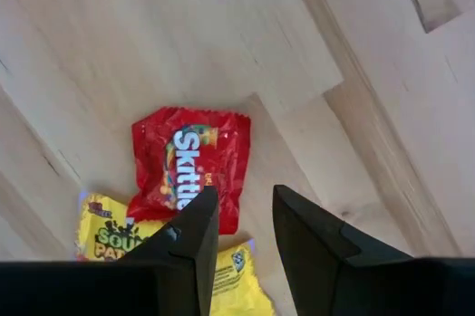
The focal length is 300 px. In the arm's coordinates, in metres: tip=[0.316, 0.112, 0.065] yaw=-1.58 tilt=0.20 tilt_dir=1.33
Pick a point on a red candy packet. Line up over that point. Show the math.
Red candy packet: pixel (190, 142)
Spot straight below the gripper: (264, 146)
Gap right in the picture ≈ -0.041 m
Gap up in the picture ≈ 0.005 m
Picture right, in the arm's axes = (cos(yaw), sin(yaw)) = (cos(-1.58), sin(-1.58)) = (-0.009, -1.000)
Picture up, in the arm's axes = (-sin(yaw), cos(yaw)) = (1.000, -0.009)
Move = gap right * picture right + gap up * picture up = -0.041 * (-0.009, -1.000) + 0.005 * (1.000, -0.009) = (0.005, 0.041) m
New position = tip + move = (0.316, 0.112) + (0.005, 0.041) = (0.321, 0.153) m
Distance to move = sqrt(0.005^2 + 0.041^2) = 0.041 m
Already lined up (within 0.02 m)? 0.041 >= 0.02, so no
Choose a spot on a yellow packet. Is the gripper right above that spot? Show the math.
Yellow packet: pixel (108, 237)
Spot straight below the gripper: (264, 146)
Gap right in the picture ≈ -0.097 m
Gap up in the picture ≈ -0.062 m
Picture right, in the arm's axes = (cos(yaw), sin(yaw)) = (cos(-1.58), sin(-1.58)) = (-0.009, -1.000)
Picture up, in the arm's axes = (-sin(yaw), cos(yaw)) = (1.000, -0.009)
Move = gap right * picture right + gap up * picture up = -0.097 * (-0.009, -1.000) + (-0.062) * (1.000, -0.009) = (-0.061, 0.098) m
New position = tip + move = (0.316, 0.112) + (-0.061, 0.098) = (0.255, 0.210) m
Distance to move = sqrt((-0.061)^2 + 0.098^2) = 0.115 m
Lined up (within 0.02 m)? 0.115 >= 0.02, so no
